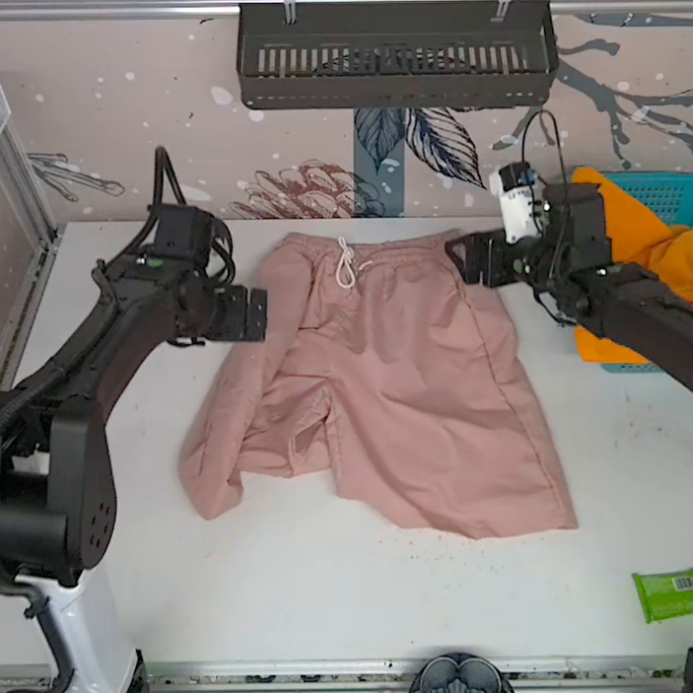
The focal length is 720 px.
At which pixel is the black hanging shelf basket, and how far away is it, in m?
(499, 54), 0.955 m
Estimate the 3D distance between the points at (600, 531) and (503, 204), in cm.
42.1
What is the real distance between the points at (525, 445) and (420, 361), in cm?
18.2
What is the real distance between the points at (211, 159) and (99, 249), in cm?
24.9
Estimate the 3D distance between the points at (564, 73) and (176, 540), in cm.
84.4
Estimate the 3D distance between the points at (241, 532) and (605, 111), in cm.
81.9
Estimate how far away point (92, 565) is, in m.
0.521
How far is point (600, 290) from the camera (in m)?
0.705
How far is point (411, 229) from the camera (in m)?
1.214
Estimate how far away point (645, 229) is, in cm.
116.3
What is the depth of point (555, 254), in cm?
76.0
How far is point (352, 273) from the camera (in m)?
1.130
